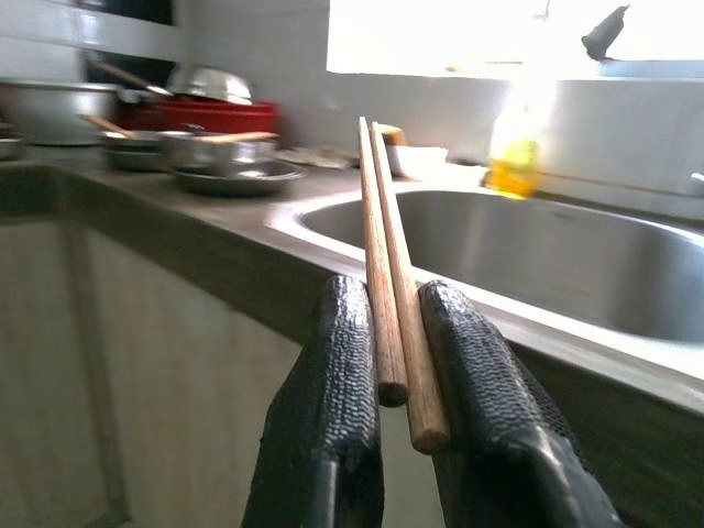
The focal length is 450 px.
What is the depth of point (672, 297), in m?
0.556
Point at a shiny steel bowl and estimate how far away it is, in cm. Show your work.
Location: (199, 81)
Edge pixels: (171, 77), (249, 89)
Size in pixels = √((249 − 171)² + (89 − 77)²) = 79 px
Real size ≈ 16.6 cm
Distance = focal length × real size / size in pixels = 450 × 16.6 / 79 = 94.6 cm
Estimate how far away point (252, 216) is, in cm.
46.9
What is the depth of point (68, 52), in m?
1.112
